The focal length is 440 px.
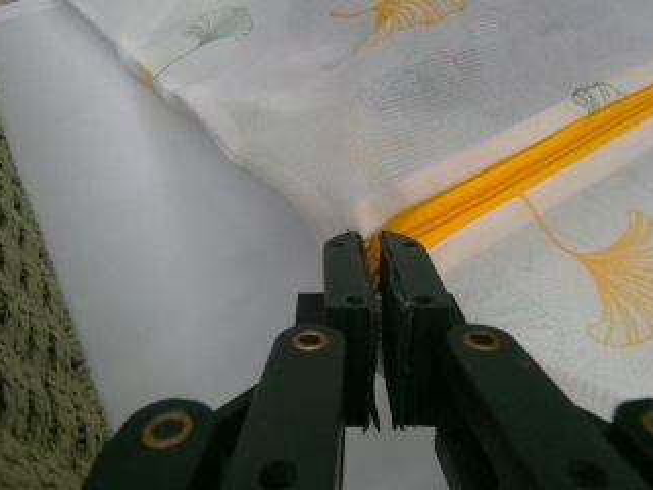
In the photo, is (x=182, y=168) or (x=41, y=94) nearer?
(x=182, y=168)

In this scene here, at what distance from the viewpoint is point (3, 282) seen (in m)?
0.119

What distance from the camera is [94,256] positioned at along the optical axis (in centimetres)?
17.8

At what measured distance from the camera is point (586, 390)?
0.393 ft

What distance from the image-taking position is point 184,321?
15.8cm

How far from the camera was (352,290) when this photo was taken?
0.081m

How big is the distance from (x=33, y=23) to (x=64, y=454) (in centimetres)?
33.3

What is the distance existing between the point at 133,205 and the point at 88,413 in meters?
0.098

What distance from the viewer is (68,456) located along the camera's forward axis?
0.106 m

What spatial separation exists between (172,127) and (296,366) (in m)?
0.198

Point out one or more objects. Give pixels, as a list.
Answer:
- zip [545, 154]

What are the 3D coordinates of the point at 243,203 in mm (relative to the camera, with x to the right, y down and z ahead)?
(-36, -18, 193)

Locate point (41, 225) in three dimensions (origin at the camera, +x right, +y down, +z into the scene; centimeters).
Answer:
(-12.4, -0.8, 19.1)

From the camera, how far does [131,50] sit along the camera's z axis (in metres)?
0.258

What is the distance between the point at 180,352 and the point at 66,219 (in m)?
0.090

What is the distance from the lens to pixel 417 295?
0.078 metres

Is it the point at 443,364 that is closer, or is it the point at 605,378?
the point at 443,364

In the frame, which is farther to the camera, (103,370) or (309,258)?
(309,258)
